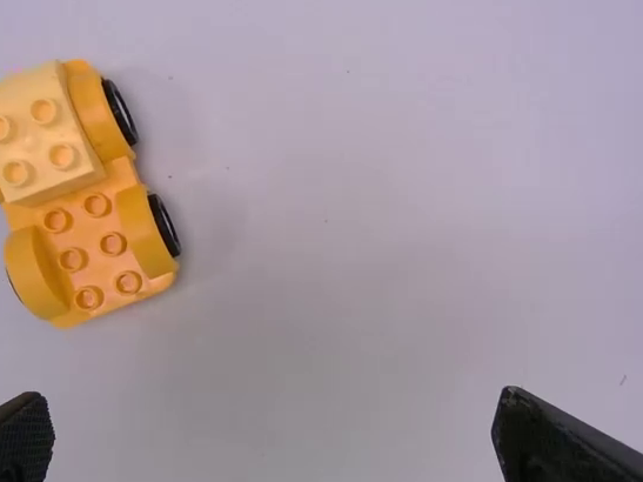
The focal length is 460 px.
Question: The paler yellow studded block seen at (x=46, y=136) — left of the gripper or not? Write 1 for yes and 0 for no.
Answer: 1

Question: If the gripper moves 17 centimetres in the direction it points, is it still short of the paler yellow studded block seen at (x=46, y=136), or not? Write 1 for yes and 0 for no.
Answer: 0

